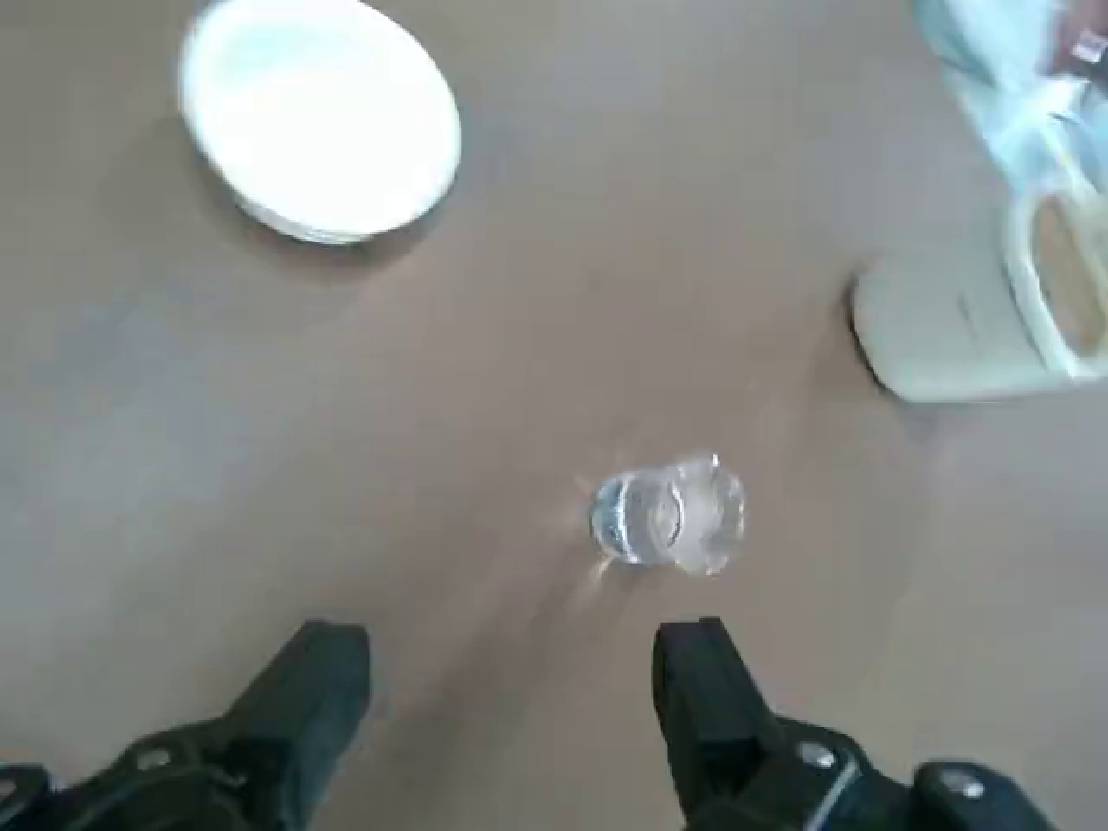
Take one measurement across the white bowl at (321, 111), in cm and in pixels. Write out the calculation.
Real span ≈ 12.2 cm
Edge pixels: (186, 122), (457, 122)
Apparent span = 457 - 186 = 271 px
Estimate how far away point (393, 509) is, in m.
0.34
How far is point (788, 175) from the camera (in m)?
0.52
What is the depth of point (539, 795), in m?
0.35
